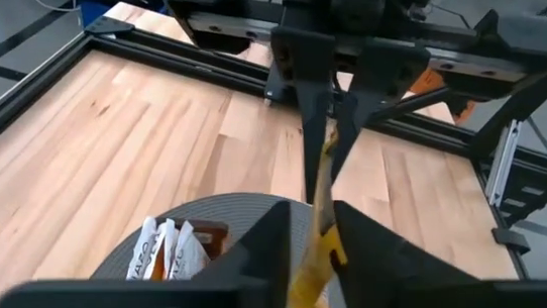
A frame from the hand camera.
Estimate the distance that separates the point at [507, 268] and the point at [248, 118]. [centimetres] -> 45.2 centimetres
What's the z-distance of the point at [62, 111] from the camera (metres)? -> 0.453 metres
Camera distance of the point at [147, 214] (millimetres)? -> 381 millimetres
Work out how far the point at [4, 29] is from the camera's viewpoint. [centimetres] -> 181.9 centimetres
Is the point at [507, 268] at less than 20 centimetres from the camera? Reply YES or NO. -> NO
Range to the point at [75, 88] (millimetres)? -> 489 millimetres
